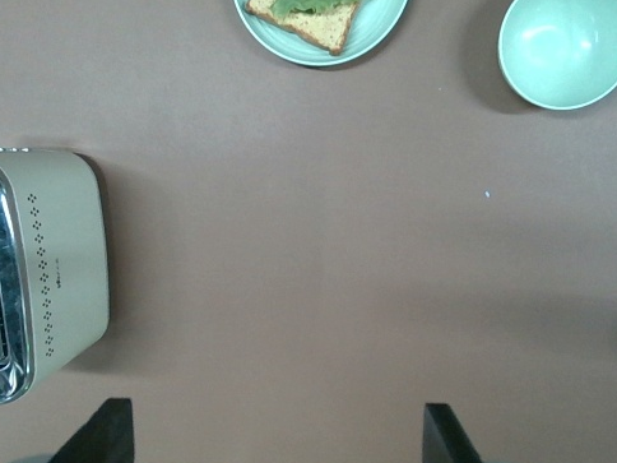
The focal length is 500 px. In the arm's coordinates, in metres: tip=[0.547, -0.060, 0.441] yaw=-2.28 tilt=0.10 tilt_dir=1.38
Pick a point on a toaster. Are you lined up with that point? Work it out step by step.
Toaster: pixel (9, 217)
Spot straight below the gripper: (335, 242)
Offset right in the picture ≈ -0.291 m
Offset up in the picture ≈ 0.048 m
Picture right, in the arm's axes = (cos(yaw), sin(yaw)) = (cos(-2.28), sin(-2.28)) = (-0.651, -0.759)
Picture up, in the arm's axes = (-sin(yaw), cos(yaw)) = (0.759, -0.651)
Move = offset right * picture right + offset up * picture up = -0.291 * (-0.651, -0.759) + 0.048 * (0.759, -0.651) = (0.226, 0.190) m
New position = tip + move = (0.547, -0.060) + (0.226, 0.190) = (0.773, 0.130) m
Length of the move = sqrt(0.226^2 + 0.190^2) = 0.295 m
Lined up (within 0.02 m)? 0.295 >= 0.02, so no
